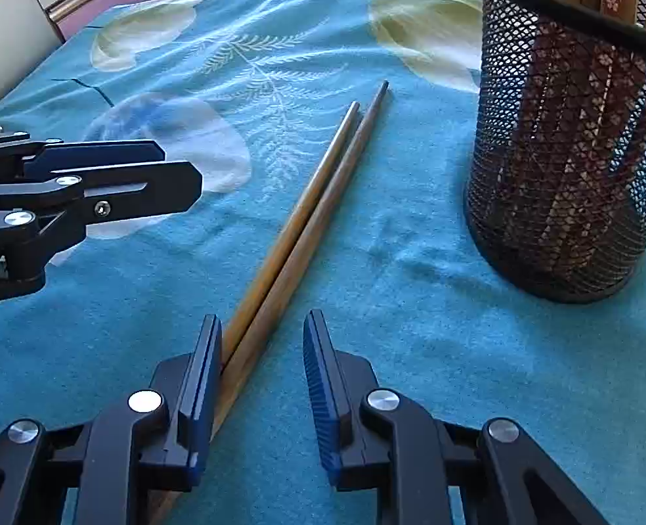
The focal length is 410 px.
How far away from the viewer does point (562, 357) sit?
4.51 inches

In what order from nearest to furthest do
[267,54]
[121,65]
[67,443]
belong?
[67,443] < [267,54] < [121,65]

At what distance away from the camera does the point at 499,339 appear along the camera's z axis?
123 mm

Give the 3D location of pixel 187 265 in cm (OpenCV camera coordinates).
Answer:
(-5.5, 0.2, 15.8)

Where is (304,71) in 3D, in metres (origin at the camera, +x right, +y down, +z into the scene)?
(-0.009, -0.116, 0.227)

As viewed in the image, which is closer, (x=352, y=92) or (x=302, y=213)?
(x=302, y=213)

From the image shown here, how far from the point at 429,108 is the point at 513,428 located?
16.3 centimetres

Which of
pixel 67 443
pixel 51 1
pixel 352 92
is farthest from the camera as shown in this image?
pixel 51 1

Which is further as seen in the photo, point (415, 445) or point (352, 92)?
point (352, 92)

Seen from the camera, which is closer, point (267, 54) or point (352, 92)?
point (352, 92)

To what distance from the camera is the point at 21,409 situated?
0.409 ft

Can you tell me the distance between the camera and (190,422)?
2.85 inches

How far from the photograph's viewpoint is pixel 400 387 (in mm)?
120

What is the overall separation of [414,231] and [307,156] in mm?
65

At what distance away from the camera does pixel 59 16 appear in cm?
45.3

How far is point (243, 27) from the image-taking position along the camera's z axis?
0.26 meters

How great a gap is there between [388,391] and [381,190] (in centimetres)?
9.8

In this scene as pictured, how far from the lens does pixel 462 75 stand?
20.3cm

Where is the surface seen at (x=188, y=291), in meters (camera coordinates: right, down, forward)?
(-0.052, 0.012, 0.151)

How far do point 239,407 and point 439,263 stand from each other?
84 mm

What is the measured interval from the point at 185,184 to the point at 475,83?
16.6cm

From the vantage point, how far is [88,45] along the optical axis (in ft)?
1.12

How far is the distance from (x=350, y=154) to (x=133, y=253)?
0.351 ft
